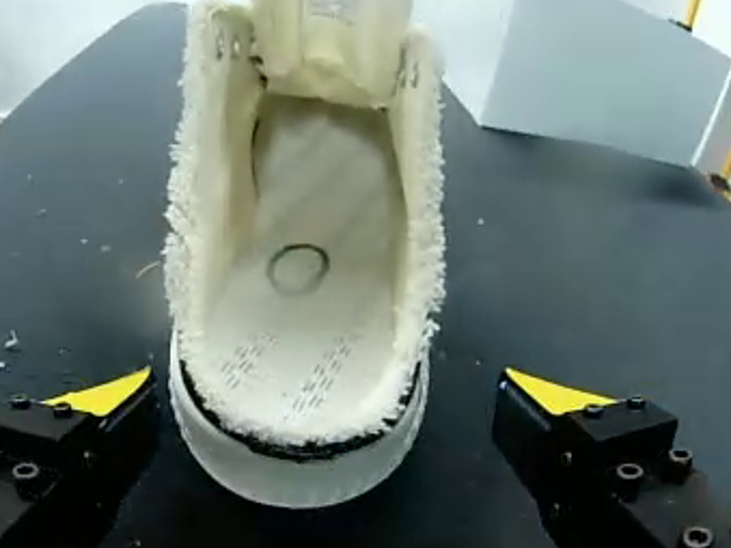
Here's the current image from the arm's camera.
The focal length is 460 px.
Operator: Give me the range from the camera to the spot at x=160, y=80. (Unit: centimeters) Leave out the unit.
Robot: 31.6
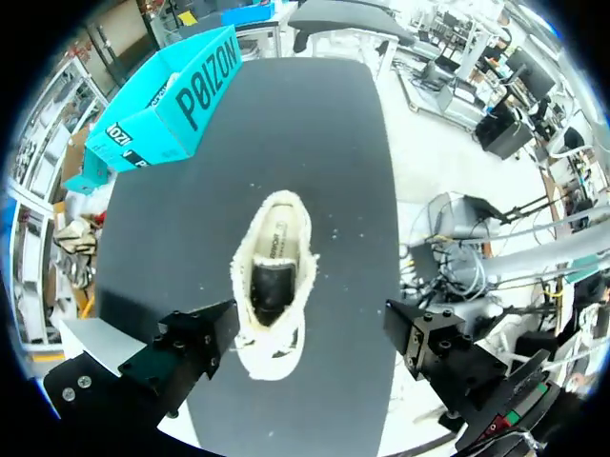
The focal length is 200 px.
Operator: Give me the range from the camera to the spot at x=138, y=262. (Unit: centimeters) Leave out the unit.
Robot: 28.9
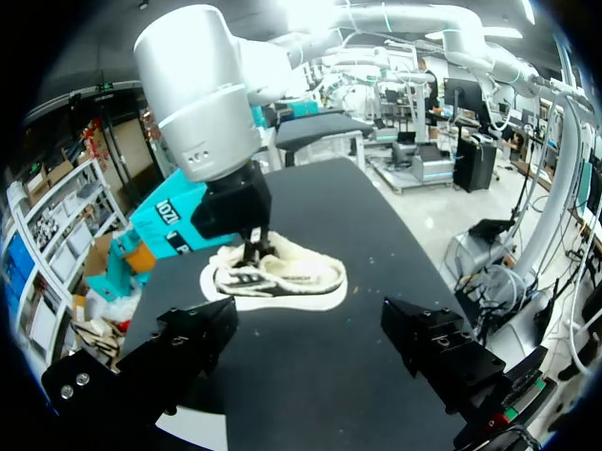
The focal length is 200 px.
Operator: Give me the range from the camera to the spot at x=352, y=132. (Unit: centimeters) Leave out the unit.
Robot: 127.5
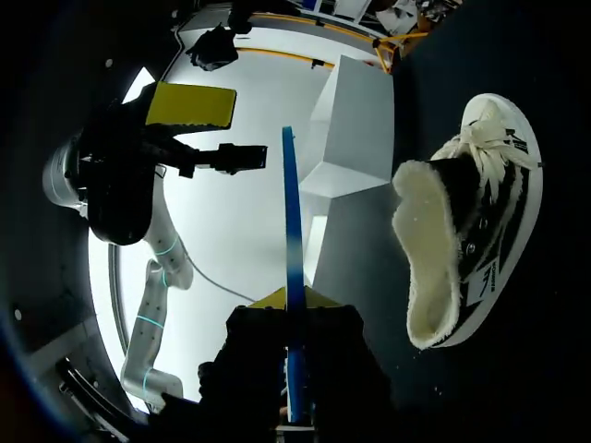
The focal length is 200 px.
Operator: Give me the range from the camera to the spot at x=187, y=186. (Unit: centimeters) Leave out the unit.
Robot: 148.6
